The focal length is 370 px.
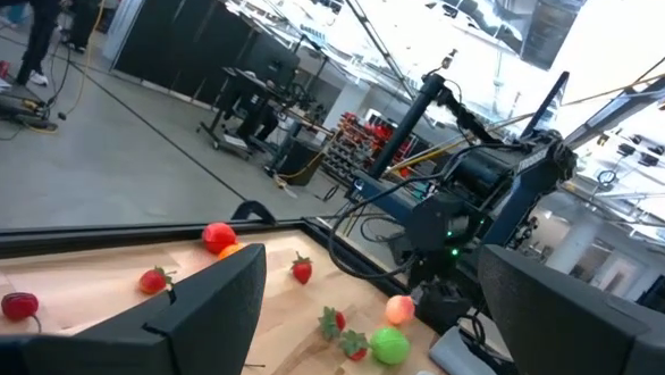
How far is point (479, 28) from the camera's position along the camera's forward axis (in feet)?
13.139

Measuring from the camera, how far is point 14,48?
328.2 centimetres

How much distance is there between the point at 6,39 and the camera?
3.330 meters

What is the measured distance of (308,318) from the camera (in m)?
0.514

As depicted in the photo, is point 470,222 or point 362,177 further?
point 362,177

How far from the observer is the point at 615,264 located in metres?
3.839

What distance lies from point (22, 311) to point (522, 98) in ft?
16.093

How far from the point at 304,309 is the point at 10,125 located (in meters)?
2.803

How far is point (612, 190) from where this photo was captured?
406.4 cm

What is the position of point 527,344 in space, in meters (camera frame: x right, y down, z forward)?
(0.045, 0.036, 0.082)

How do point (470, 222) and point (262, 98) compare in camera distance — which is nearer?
point (470, 222)

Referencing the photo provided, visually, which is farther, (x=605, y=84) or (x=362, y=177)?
(x=605, y=84)

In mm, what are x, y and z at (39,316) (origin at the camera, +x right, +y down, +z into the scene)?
(-245, 108, 308)

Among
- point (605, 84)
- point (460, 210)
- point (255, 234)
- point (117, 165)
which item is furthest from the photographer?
point (605, 84)

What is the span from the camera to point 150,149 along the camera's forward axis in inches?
123.44

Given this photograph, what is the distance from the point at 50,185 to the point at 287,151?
2602 mm

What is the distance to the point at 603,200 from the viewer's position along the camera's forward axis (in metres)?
4.087

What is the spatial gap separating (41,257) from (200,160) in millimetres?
3230

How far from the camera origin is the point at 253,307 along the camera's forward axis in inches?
3.69

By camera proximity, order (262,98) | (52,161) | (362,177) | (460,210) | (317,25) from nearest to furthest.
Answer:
(460,210) → (362,177) → (52,161) → (262,98) → (317,25)

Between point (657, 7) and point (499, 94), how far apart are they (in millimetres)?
1801

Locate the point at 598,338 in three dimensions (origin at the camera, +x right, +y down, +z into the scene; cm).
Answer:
(4.7, 2.6, 6.2)

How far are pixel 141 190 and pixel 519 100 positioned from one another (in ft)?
13.579
